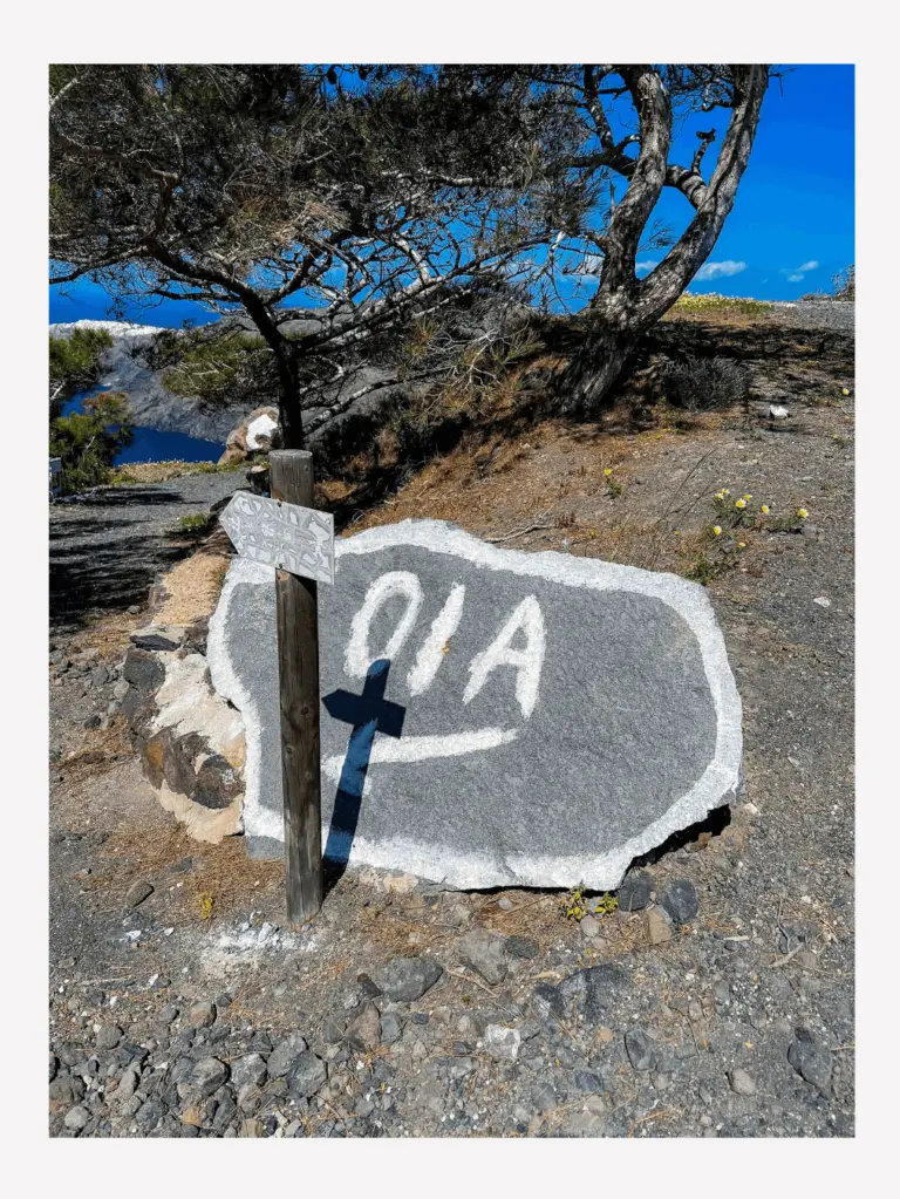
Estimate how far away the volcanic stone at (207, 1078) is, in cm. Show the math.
Endpoints: (190, 1075), (229, 1075)
Actual size ≈ 14.6 cm
Size in pixels = 229 - 190 = 39 px
Focal length ≈ 750 px
Distance = focal length · actual size / size in pixels = 750 · 14.6 / 39 = 280.8 cm
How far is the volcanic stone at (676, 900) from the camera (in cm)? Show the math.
Endpoints: (678, 879), (678, 926)
Actual size ≈ 21.8 cm
Size in pixels = 926 - 879 = 47 px
Distance = focal length · actual size / size in pixels = 750 · 21.8 / 47 = 347.9 cm
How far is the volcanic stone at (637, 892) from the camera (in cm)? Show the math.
Endpoints: (634, 871), (634, 912)
Actual size ≈ 19.2 cm
Size in pixels = 912 - 871 = 41 px
Distance = focal length · actual size / size in pixels = 750 · 19.2 / 41 = 351.2 cm
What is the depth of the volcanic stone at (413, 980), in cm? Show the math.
Endpoints: (375, 976), (441, 976)
Actual size ≈ 28.0 cm
Size in pixels = 441 - 375 = 66 px
Distance = focal length · actual size / size in pixels = 750 · 28.0 / 66 = 318.2 cm
